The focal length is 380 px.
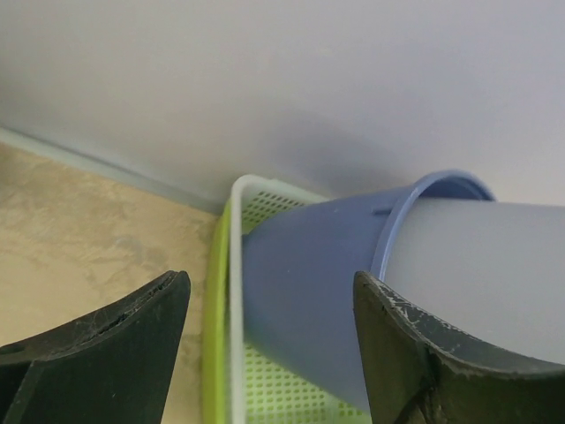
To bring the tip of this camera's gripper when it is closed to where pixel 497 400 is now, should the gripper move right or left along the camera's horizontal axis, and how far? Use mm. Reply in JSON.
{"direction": "right", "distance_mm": 32}

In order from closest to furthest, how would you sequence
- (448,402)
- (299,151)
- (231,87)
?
(448,402)
(231,87)
(299,151)

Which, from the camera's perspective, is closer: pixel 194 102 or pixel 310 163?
pixel 194 102

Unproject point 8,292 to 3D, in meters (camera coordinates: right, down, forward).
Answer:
(-0.271, 0.080, 0.375)

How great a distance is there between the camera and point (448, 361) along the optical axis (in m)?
0.064

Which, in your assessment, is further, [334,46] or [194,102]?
[194,102]

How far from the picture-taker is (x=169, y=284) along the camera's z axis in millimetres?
122

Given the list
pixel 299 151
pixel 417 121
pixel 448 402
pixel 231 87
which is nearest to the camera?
pixel 448 402

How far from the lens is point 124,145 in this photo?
47.9cm

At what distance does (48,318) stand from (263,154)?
29.8cm

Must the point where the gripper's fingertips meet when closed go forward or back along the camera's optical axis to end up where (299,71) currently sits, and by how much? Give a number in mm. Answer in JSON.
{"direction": "forward", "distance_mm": 220}

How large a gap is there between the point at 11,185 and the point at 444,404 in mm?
480

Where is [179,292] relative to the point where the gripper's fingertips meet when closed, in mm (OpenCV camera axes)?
(-31, 3, -15)

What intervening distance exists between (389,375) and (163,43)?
0.344 meters

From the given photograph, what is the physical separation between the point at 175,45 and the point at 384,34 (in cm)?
18.8

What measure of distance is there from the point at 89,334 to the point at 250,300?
0.345 meters

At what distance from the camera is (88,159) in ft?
1.604

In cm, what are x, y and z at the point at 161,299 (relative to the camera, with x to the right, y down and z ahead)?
(-3.6, 2.6, 11.4)

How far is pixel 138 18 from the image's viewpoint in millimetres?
324

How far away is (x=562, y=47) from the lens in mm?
343

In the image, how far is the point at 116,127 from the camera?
1.471ft

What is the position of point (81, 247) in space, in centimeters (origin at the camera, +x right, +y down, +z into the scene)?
(-22.9, 4.1, 43.4)

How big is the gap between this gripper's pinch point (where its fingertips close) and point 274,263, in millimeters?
262

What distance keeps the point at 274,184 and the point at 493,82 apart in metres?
0.281

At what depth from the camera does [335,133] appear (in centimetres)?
44.8

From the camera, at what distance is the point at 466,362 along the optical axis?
0.213 ft
